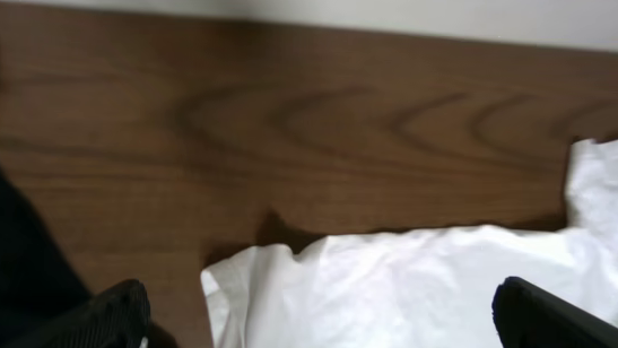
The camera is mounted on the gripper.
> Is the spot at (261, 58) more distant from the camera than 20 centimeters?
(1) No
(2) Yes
2
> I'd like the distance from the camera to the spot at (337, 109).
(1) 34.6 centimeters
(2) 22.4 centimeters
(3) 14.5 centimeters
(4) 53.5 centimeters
1
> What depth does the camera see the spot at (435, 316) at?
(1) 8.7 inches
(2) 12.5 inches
2
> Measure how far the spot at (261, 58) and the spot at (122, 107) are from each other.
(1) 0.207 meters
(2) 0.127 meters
2
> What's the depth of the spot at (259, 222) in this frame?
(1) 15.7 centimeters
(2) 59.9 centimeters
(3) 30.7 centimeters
3
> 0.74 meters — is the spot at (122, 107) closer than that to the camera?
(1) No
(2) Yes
2
